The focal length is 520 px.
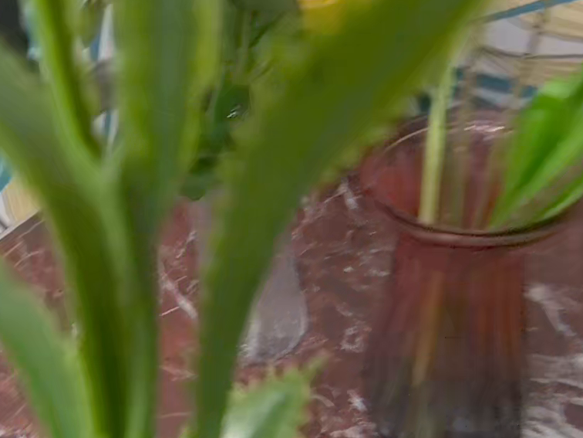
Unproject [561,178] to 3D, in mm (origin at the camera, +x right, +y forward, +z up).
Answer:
(102, 255, 14)

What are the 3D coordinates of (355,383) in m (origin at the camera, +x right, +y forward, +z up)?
(0.045, 0.457, -0.127)

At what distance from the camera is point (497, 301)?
317 millimetres

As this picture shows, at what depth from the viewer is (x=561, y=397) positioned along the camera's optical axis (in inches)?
17.47

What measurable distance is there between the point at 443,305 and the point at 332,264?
244 millimetres

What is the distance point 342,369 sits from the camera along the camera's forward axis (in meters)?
0.467

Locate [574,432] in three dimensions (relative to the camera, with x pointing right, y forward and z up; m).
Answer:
(0.183, 0.424, -0.139)

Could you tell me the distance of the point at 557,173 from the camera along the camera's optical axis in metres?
0.255

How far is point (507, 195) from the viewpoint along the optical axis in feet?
0.912

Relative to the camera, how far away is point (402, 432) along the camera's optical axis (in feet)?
1.275

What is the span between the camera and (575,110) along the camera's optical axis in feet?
0.789

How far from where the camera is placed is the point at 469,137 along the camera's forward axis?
319 mm

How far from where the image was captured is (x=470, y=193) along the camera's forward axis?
32.1 centimetres
